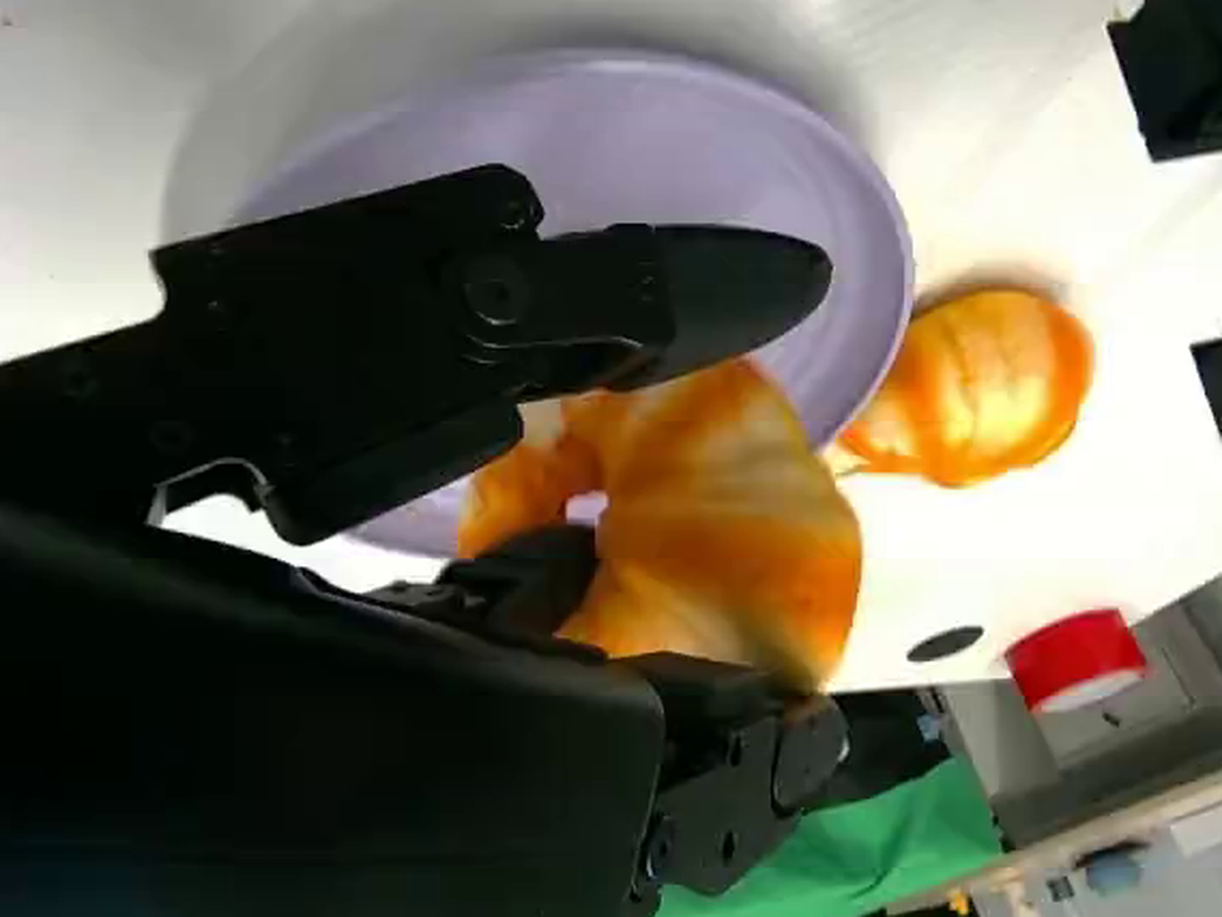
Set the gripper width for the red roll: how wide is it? Roughly 97 mm
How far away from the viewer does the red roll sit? Roughly 612 mm
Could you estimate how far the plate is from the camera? Roughly 200 mm
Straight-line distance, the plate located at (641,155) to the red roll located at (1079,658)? Roughly 547 mm
